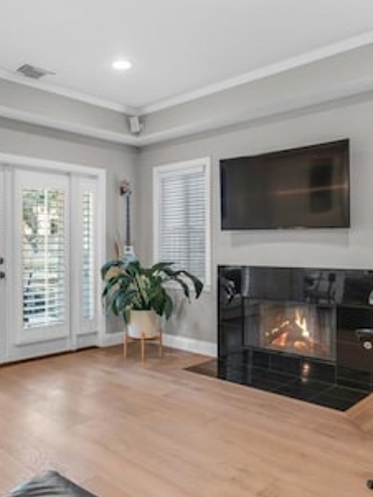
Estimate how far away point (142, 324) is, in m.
4.770
